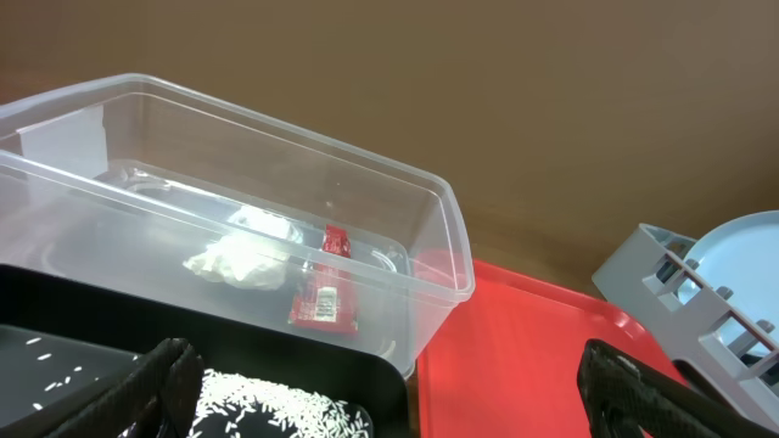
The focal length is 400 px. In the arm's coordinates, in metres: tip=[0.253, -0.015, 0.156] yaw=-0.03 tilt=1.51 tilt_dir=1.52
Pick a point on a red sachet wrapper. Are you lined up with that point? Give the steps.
Red sachet wrapper: at (323, 310)
Spot straight below the gripper: below the image
Offset right in the image ~ -0.006 m
Offset up in the image ~ 0.130 m
Image right, in the arm's axes = (cos(yaw), sin(yaw)) = (cos(-0.03), sin(-0.03)) = (1.000, -0.030)
Image up, in the arm's axes = (-sin(yaw), cos(yaw)) = (0.030, 1.000)
Move = offset right * image right + offset up * image up = -0.006 * (1.000, -0.030) + 0.130 * (0.030, 1.000) = (-0.002, 0.130) m
New position = tip + move = (0.253, -0.015) + (-0.002, 0.130) = (0.251, 0.115) m
Distance to move = sqrt((-0.002)**2 + 0.130**2) = 0.130 m
Lined up (within 0.02 m)? 0.130 >= 0.02, so no
